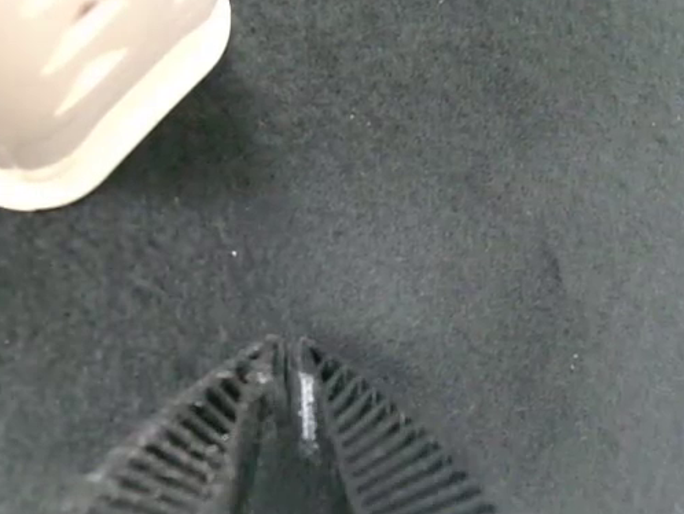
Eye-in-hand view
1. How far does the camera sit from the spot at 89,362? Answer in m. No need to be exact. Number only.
0.13
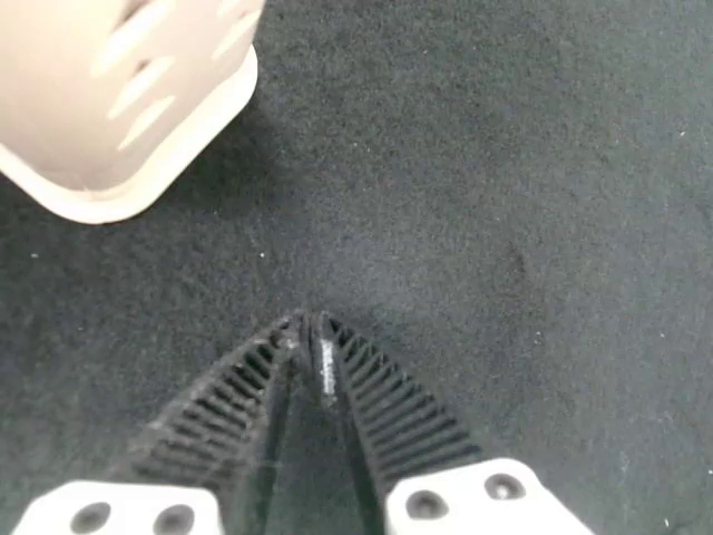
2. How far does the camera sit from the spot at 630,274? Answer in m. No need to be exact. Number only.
0.19
